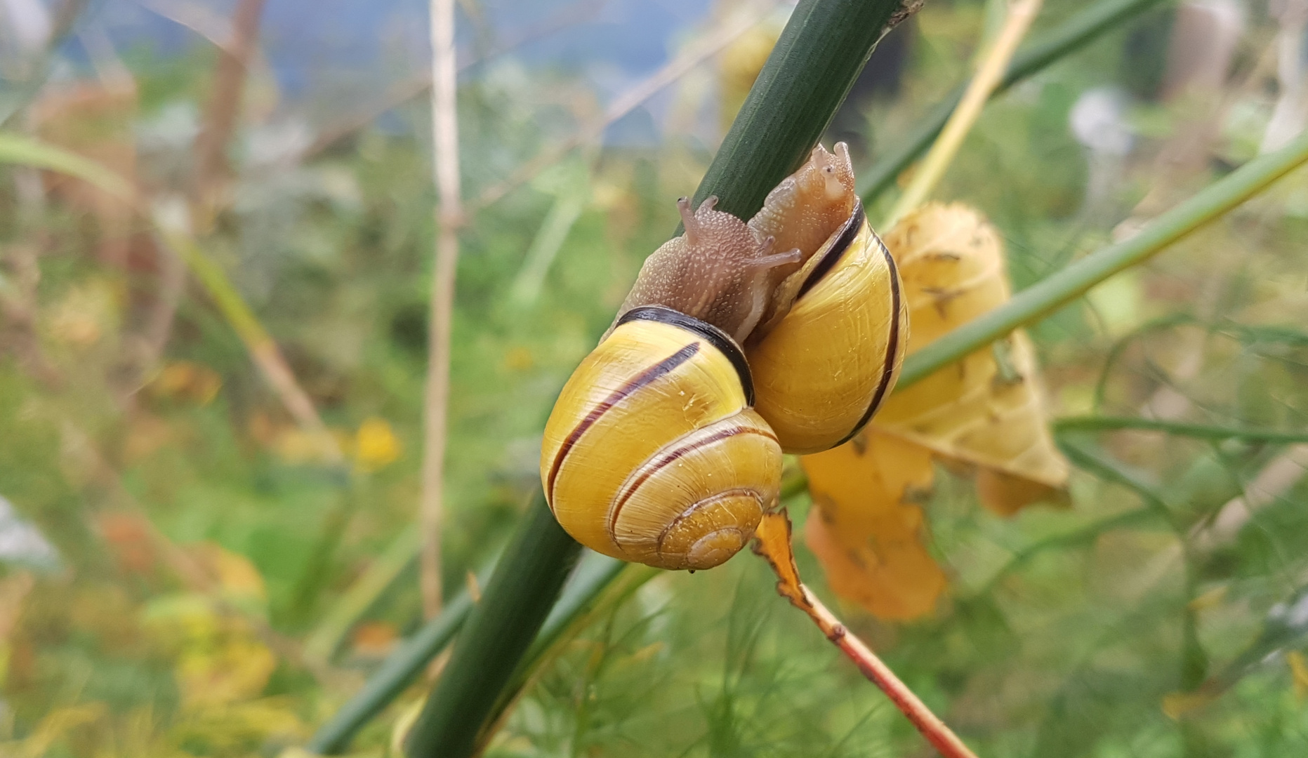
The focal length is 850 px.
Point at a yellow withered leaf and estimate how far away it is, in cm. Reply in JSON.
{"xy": [932, 424], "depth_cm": 8.7}
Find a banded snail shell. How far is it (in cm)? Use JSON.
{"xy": [661, 445], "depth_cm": 6.3}
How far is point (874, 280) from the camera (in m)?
0.063
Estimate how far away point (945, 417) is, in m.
0.088
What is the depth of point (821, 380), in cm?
6.2
